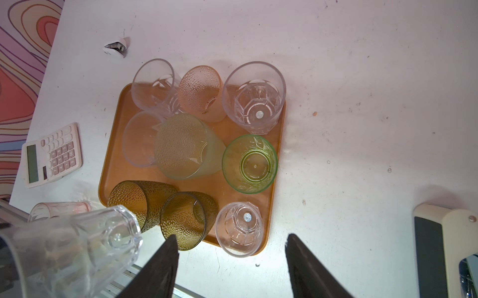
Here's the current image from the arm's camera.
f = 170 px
Prompt: Please tell me the depth of the orange-brown tray @ (118, 170) as seen from the camera. Give it in mm. Number only.
Response: 381

Prompt: How much left-right adjustment before the fingers are lined up with the orange-brown tray @ (118, 170)? Give it in mm.
Response: left 246

